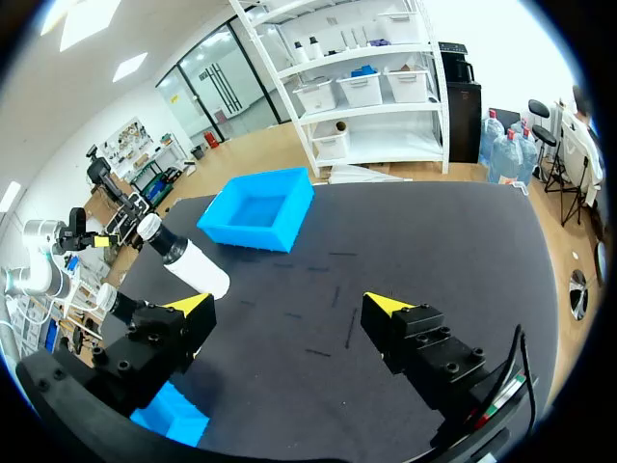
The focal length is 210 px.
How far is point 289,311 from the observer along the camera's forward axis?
0.29m

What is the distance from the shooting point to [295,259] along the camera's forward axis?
353mm

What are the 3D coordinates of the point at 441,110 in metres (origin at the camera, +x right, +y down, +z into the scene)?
(0.919, -0.735, 0.899)

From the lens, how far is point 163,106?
3488 millimetres

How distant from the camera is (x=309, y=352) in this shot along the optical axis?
23.6 centimetres

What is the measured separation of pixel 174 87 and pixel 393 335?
5.21m

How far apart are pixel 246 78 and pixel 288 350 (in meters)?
3.88

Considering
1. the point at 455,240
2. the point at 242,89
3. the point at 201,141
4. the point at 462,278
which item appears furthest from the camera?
the point at 201,141

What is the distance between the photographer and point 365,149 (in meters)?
1.52

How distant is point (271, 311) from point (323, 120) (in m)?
1.38

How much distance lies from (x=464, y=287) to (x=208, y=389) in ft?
1.37

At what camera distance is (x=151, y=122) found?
10.960ft

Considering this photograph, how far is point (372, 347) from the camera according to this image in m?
0.21

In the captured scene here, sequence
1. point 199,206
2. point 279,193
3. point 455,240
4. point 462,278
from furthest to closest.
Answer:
point 199,206, point 279,193, point 455,240, point 462,278

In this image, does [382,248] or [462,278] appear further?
[382,248]

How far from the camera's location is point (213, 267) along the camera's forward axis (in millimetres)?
339

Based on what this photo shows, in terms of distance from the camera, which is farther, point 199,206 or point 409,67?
point 409,67

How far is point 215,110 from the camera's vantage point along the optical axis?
11.520 ft

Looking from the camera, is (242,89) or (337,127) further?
(242,89)

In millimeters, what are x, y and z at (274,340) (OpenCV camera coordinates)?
(-33, 168, 266)

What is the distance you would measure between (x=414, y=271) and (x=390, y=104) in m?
1.23

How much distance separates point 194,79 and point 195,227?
4232 mm

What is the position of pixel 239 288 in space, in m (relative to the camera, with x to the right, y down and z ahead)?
(-0.106, 0.117, 0.354)
